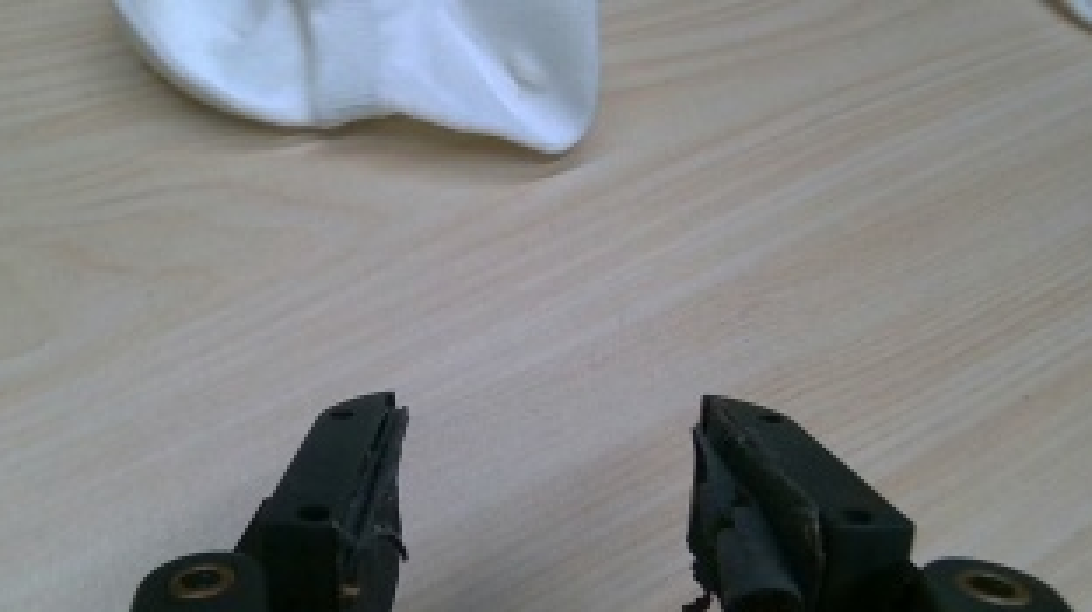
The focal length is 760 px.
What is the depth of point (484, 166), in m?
0.178
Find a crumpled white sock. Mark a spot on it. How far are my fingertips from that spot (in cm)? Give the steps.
Where the fingertips would meet: pixel (552, 463), depth ≈ 11.2 cm
Crumpled white sock: pixel (372, 61), depth ≈ 16.9 cm
Ahead = object depth - fingertip depth = 16.9 - 11.2 = 5.7 cm
Right of the fingertips ≈ -3.5 cm
Down from the fingertips ≈ -8.7 cm
Distance = √(ahead² + right² + down²) = √(5.7² + (-3.5)² + (-8.7)²) = 11.0 cm
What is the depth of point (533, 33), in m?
0.182
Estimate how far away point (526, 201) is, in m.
0.174
